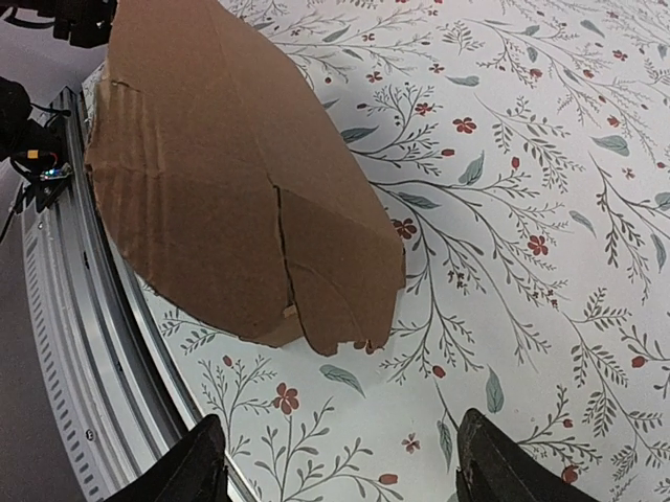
The point at (594, 130) — depth in cm? Number only. -> 21.6
What distance is the point at (481, 356) from the camera at in cm? Number only. -> 18.8
How far into the scene is the point at (586, 29), counting from the camera in cm? Number only. -> 25.1
